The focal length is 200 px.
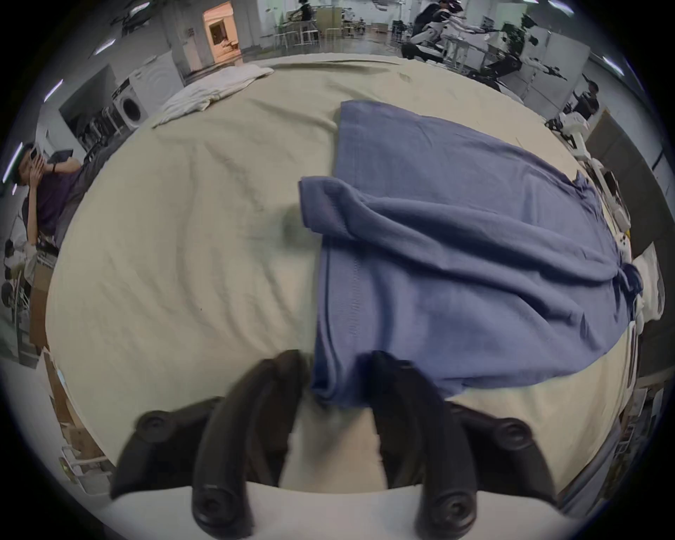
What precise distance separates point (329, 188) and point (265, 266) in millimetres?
63

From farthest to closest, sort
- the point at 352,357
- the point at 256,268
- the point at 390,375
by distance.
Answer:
the point at 256,268
the point at 352,357
the point at 390,375

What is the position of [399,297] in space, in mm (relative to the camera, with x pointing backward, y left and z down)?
(-110, -36, 15)

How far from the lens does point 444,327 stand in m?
0.105

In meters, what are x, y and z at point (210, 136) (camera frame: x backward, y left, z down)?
(-0.190, 0.171, -0.180)

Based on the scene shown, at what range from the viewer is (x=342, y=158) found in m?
0.155

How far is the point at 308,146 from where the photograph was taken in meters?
0.166

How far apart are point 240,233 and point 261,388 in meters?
0.107

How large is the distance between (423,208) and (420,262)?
1.27 inches

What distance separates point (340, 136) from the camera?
16.7 cm

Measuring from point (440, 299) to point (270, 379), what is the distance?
0.101 metres

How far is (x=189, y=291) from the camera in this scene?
0.387 ft

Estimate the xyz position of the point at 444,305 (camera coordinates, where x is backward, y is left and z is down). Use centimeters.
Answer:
(-10.8, -6.4, 2.1)

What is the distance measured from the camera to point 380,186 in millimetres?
142

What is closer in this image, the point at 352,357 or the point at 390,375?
the point at 390,375

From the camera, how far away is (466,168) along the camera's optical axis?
15.7cm

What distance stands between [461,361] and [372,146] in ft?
0.616

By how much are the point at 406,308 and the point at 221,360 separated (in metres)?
0.117

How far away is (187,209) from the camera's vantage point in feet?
0.476

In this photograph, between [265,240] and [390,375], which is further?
[265,240]

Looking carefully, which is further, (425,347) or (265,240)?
(265,240)

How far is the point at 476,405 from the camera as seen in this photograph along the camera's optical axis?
0.087 m

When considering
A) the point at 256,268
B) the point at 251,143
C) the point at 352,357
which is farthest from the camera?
the point at 251,143
